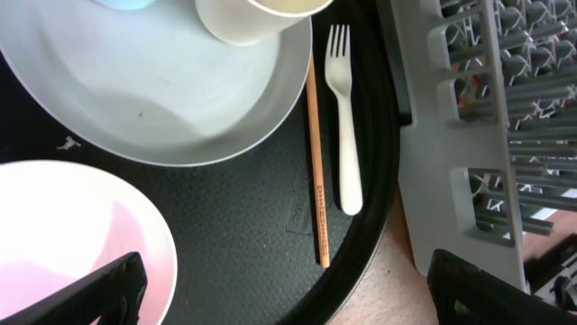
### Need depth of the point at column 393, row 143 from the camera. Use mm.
The estimated depth of the point at column 393, row 143 from the camera is 271 mm.

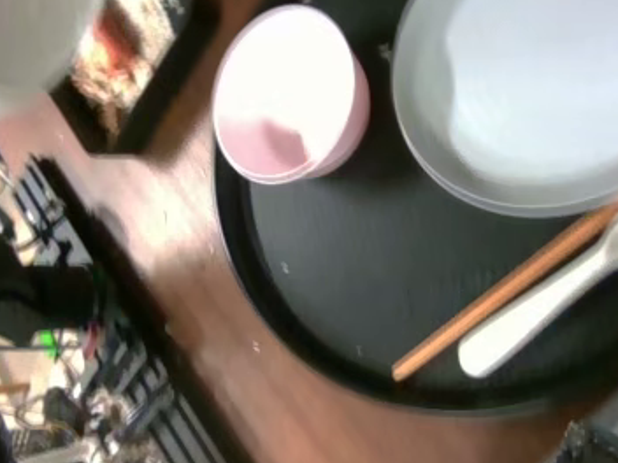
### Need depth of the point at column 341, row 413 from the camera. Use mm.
The estimated depth of the point at column 341, row 413 from the camera is 409 mm.

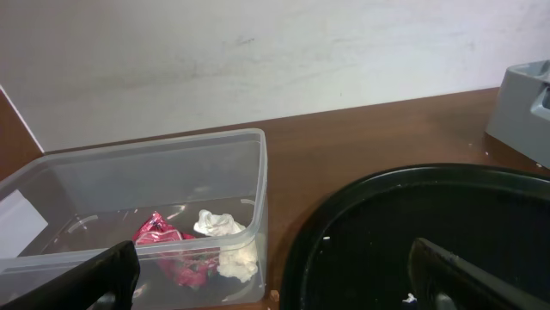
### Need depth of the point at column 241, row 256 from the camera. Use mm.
The estimated depth of the point at column 241, row 256 from the camera is 217 mm.

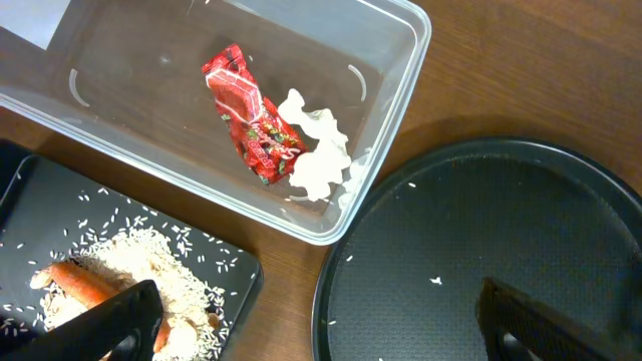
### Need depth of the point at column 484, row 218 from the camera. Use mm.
The estimated depth of the point at column 484, row 218 from the camera is 324 mm.

